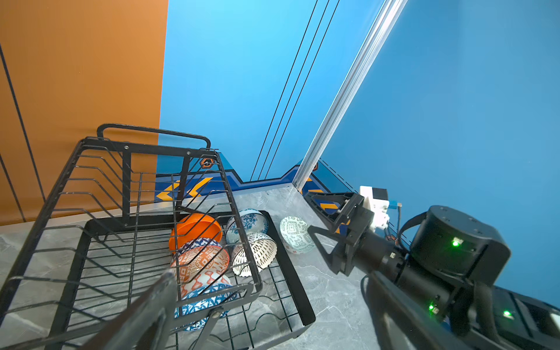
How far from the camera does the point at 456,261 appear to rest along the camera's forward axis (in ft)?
0.682

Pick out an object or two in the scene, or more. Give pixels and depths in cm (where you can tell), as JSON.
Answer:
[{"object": "black wire dish rack", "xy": [292, 273]}, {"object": "pale green patterned round bowl", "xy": [295, 235], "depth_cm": 63.6}]

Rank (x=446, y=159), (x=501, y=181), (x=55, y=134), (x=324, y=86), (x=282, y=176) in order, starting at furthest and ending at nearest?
(x=282, y=176) > (x=324, y=86) > (x=446, y=159) > (x=501, y=181) > (x=55, y=134)

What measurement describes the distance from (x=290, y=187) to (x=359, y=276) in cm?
40.0

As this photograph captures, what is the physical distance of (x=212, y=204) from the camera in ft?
2.053

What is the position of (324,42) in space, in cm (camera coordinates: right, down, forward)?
(15.0, -35.1, 56.8)

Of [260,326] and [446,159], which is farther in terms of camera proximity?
[446,159]

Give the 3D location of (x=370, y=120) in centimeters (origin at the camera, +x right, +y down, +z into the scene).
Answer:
(34.0, -16.6, 68.4)

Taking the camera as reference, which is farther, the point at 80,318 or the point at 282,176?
the point at 282,176

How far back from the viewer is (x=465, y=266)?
20.8 cm

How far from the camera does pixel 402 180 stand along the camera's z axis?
62.1 cm

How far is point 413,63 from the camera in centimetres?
57.9

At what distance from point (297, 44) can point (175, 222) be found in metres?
0.513

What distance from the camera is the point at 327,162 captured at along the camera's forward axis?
828 mm

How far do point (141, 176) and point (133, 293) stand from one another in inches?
10.01

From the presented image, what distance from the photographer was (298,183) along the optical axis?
0.924 meters

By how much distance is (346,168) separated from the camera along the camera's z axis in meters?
0.766

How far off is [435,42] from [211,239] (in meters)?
0.746
